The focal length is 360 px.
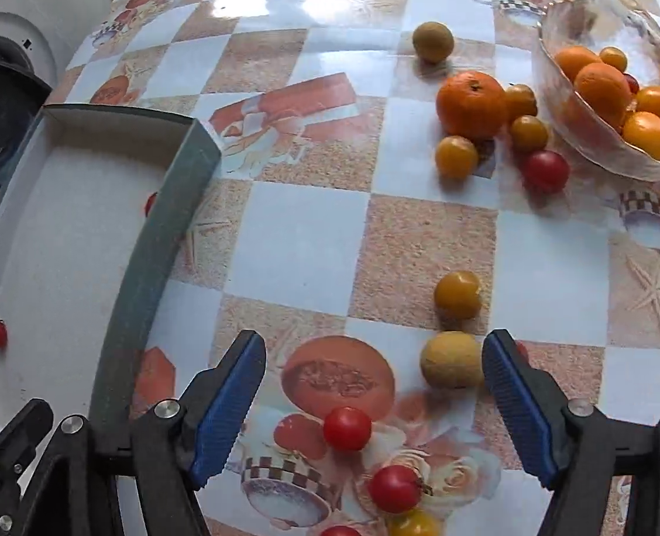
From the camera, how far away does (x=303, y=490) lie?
0.152 m

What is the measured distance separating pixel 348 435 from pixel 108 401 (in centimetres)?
12.7

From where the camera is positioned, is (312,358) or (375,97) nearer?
(312,358)

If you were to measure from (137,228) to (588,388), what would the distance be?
26.7 cm

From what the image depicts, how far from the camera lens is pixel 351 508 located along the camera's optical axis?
14.6cm

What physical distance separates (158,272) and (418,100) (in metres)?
0.176

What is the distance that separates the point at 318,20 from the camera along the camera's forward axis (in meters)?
0.221

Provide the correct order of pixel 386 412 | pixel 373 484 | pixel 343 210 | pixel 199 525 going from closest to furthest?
pixel 199 525, pixel 373 484, pixel 386 412, pixel 343 210

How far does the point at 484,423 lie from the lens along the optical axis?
14.4 centimetres

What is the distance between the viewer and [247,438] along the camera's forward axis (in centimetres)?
16.3

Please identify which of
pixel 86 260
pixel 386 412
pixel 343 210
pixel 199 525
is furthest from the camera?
pixel 86 260

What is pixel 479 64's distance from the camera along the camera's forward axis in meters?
0.188

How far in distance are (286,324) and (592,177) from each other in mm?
185

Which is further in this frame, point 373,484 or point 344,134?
point 344,134

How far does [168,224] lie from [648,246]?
0.265 metres

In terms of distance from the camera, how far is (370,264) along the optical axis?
6.77 inches

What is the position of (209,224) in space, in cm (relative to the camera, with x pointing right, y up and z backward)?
(-6.9, 2.3, -19.4)

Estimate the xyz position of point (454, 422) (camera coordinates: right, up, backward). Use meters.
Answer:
(0.055, -0.072, -0.147)

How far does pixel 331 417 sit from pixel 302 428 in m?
0.023

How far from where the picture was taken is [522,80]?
18.0cm

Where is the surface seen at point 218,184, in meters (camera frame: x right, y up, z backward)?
(-0.066, 0.048, -0.200)

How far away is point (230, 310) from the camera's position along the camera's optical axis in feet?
0.591

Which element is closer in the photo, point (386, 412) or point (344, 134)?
point (386, 412)
